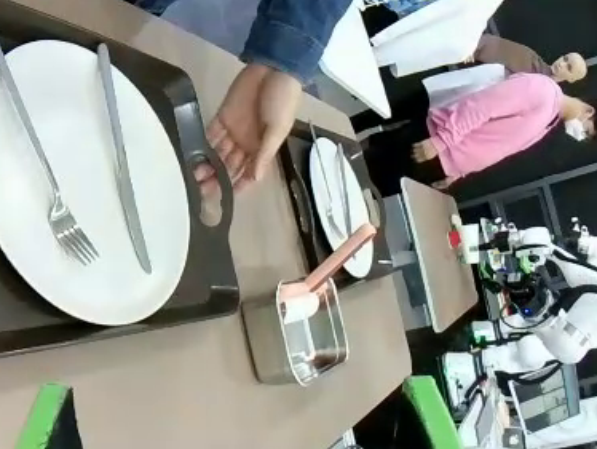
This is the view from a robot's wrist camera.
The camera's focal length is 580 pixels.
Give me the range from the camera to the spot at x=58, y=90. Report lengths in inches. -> 18.9
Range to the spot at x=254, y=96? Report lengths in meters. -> 0.630
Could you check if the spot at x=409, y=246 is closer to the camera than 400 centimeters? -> yes
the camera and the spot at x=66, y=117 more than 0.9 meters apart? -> no
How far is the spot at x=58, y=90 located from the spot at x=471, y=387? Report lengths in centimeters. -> 200.4
